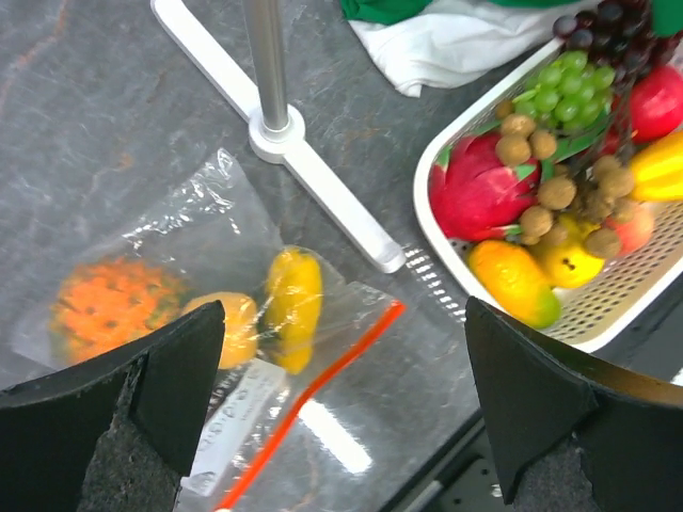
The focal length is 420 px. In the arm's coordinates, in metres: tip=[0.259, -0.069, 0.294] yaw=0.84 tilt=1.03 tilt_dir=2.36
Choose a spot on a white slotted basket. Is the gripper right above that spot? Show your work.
White slotted basket: at (603, 306)
Going straight down, the gripper lands at: (323, 315)
Gap right in the image ≈ 0.269 m
Gap up in the image ≈ 0.007 m
Image right, in the arm's axes = (cos(yaw), sin(yaw)) = (cos(0.84), sin(0.84)) = (0.667, 0.745)
Image up, in the arm's axes = (-sin(yaw), cos(yaw)) = (-0.745, 0.667)
Move = gap right * image right + gap up * image up = 0.269 * (0.667, 0.745) + 0.007 * (-0.745, 0.667) = (0.174, 0.205) m
New position = tip + move = (0.259, -0.069) + (0.174, 0.205) = (0.433, 0.136) m
Length of the move = sqrt(0.174^2 + 0.205^2) = 0.269 m
Lined up (within 0.02 m)? 0.269 >= 0.02, so no
